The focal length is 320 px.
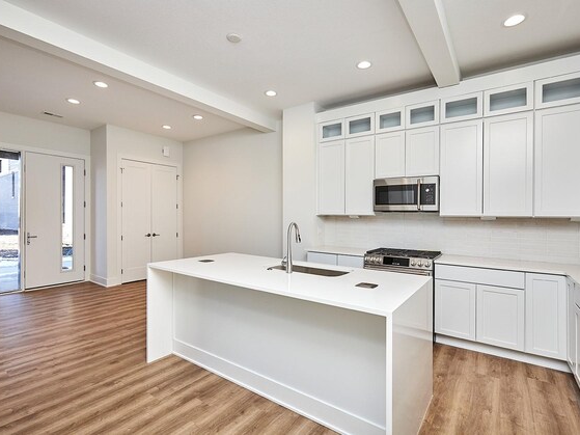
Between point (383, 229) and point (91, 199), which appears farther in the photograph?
point (91, 199)

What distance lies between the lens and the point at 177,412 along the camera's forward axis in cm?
211

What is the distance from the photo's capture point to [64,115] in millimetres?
4948

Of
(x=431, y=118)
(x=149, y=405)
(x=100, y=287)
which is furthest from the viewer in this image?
(x=100, y=287)

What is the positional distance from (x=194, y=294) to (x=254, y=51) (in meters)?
2.28

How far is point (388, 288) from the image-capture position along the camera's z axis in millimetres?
1905

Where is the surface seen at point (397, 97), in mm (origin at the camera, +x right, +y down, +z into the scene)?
(1233, -1377, 3707)

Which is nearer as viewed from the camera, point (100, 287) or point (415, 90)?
point (415, 90)

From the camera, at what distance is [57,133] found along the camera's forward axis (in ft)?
17.9

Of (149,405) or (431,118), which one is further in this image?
(431,118)

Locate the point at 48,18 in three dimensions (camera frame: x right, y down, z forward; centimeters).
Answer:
(-186, -153, 244)

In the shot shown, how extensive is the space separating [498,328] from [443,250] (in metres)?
1.03

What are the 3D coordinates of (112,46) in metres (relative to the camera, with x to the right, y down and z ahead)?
(-1.59, -1.53, 2.85)

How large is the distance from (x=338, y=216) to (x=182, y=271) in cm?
261

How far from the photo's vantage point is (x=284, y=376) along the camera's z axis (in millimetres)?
2226

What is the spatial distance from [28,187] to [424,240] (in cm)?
604

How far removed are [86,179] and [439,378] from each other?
622cm

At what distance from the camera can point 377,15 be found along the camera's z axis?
96.2 inches

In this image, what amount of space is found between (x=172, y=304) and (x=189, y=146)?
4.37m

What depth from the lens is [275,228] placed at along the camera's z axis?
516 centimetres

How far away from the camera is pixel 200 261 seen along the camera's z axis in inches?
116

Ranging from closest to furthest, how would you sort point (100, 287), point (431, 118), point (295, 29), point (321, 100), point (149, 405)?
point (149, 405), point (295, 29), point (431, 118), point (321, 100), point (100, 287)

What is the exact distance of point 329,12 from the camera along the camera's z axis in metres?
2.42
